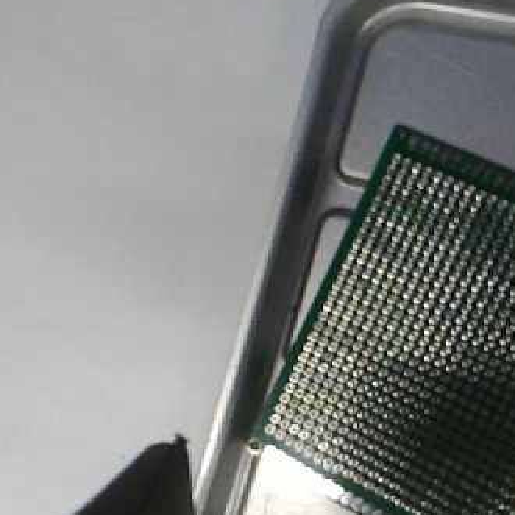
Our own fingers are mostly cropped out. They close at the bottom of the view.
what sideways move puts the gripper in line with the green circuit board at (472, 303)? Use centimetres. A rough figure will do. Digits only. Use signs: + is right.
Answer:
2
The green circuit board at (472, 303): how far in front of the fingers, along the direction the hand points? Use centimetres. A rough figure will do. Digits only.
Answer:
5
